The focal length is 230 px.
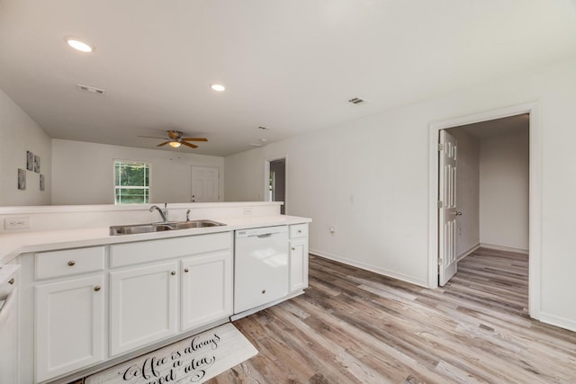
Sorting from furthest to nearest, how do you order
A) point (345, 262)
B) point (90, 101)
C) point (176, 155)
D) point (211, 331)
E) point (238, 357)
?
1. point (176, 155)
2. point (345, 262)
3. point (90, 101)
4. point (211, 331)
5. point (238, 357)

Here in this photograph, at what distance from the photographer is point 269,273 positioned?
7.93 feet

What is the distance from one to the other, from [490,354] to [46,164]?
7136 millimetres

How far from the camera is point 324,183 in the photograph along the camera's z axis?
4297 millimetres

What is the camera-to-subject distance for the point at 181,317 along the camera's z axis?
1871 millimetres

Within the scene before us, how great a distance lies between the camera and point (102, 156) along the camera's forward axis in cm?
566

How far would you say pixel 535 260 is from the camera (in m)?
2.21

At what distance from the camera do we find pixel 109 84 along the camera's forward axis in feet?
8.27

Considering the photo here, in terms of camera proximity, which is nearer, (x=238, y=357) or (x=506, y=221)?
(x=238, y=357)

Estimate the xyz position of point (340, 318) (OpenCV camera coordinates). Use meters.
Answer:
(0.51, 1.22, 2.24)

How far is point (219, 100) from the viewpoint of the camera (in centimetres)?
296

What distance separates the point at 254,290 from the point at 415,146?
2644 millimetres

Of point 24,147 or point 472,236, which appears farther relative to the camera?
point 472,236

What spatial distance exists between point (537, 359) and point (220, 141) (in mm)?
5586

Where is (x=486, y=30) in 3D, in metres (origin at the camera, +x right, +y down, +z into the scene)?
(1.43, -1.17, 1.68)

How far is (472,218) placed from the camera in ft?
15.8

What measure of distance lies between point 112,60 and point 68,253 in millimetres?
1665

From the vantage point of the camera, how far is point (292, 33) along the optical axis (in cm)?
171

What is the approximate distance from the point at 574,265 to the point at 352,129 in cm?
282

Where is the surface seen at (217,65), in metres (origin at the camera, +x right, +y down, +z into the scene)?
(-0.65, -1.16, 2.13)

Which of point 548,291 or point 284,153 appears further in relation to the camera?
point 284,153

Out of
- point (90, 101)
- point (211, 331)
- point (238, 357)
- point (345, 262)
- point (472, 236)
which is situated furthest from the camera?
point (472, 236)

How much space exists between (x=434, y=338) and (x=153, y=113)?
14.1 feet
